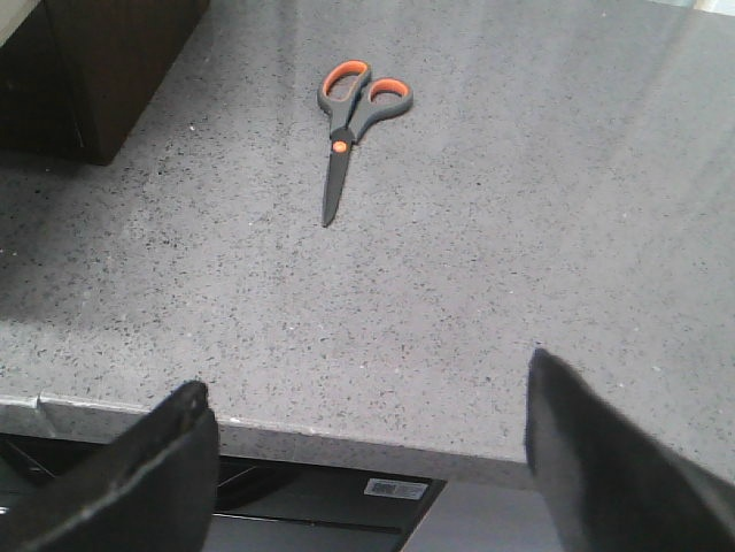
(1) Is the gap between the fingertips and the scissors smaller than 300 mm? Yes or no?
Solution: No
